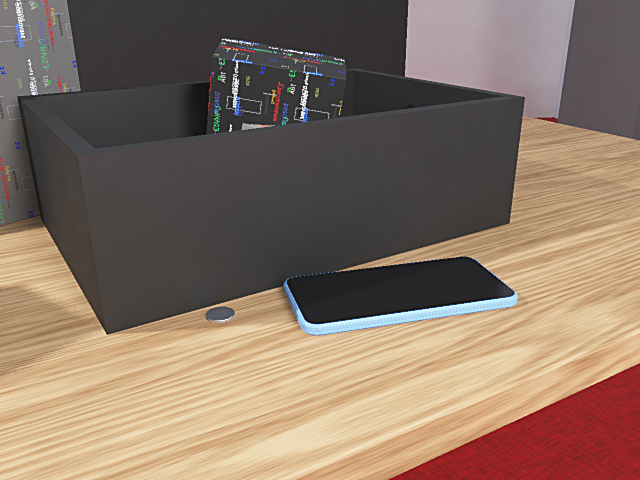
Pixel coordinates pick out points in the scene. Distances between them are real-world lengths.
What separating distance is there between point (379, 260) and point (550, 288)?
135 mm

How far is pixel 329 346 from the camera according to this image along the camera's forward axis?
381mm

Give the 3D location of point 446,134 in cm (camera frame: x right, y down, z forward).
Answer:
(10.5, -8.7, 49.9)

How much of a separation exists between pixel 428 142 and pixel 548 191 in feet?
0.81

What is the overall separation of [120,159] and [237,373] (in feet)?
0.48

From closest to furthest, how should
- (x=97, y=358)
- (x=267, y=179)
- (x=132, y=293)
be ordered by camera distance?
(x=97, y=358)
(x=132, y=293)
(x=267, y=179)

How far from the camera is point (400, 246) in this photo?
513mm

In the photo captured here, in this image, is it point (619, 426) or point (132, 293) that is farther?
point (619, 426)

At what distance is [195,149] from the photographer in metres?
0.39

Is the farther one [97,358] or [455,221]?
[455,221]

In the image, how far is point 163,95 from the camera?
0.61 metres

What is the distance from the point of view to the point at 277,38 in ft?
3.88

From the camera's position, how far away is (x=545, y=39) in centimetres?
397.2

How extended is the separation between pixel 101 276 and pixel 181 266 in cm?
5.2

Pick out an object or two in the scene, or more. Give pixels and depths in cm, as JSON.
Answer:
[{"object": "box", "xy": [272, 86], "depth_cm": 54.5}, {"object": "coin", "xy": [220, 314], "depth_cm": 41.6}]

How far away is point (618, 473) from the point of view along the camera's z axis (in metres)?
1.10

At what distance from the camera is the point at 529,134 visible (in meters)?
0.94

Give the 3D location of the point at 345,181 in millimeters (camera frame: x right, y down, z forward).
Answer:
(19, -45, 459)
